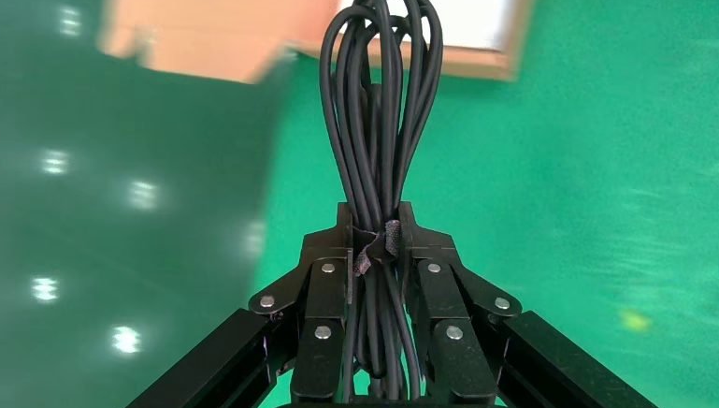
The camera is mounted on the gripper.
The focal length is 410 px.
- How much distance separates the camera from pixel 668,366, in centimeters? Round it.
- I'd say 29 centimeters.
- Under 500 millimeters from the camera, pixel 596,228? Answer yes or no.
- yes
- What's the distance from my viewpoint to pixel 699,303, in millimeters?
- It's 275 millimeters away.
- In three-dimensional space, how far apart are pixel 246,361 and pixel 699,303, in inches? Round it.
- Roughly 12 inches.
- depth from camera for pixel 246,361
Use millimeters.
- Around 93 millimeters.
